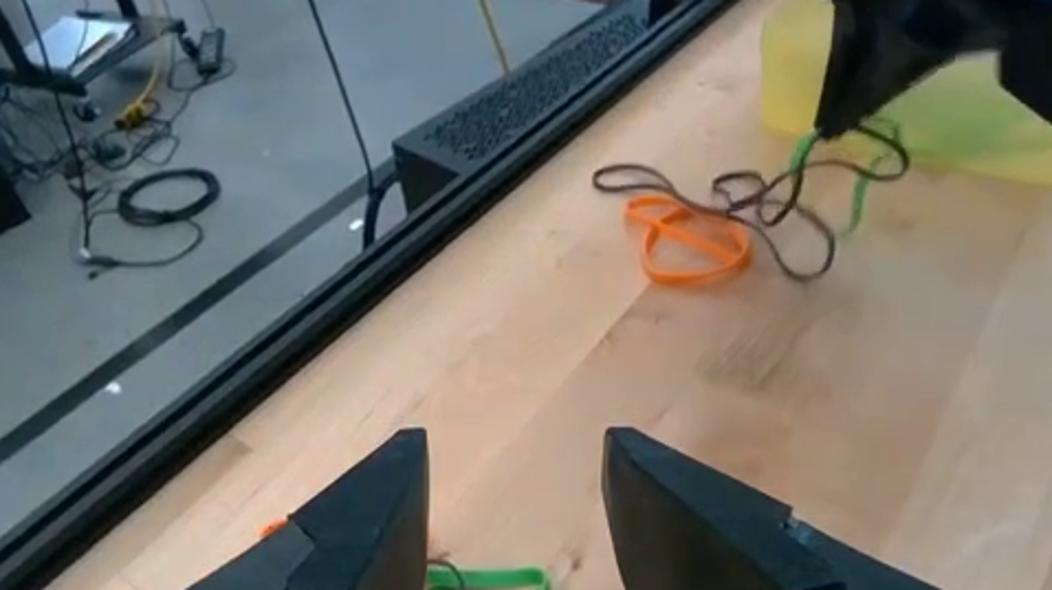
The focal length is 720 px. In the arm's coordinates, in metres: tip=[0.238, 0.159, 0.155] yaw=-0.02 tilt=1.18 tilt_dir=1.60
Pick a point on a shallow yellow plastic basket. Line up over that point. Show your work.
Shallow yellow plastic basket: pixel (969, 130)
Where the gripper would land: below the picture
Offset right in the picture ≈ 0.265 m
Offset up in the picture ≈ 0.302 m
Picture right, in the arm's axes = (cos(yaw), sin(yaw)) = (cos(-0.02), sin(-0.02)) = (1.000, -0.020)
Picture up, in the arm's axes = (-sin(yaw), cos(yaw)) = (0.020, 1.000)
Move = offset right × picture right + offset up × picture up = 0.265 × (1.000, -0.020) + 0.302 × (0.020, 1.000) = (0.271, 0.297) m
Goal = tip + move = (0.238, 0.159) + (0.271, 0.297) = (0.509, 0.456) m
Length of the move = √(0.271² + 0.297²) = 0.402 m
Lined up before the move (within 0.02 m)? 0.402 ≥ 0.02, so no
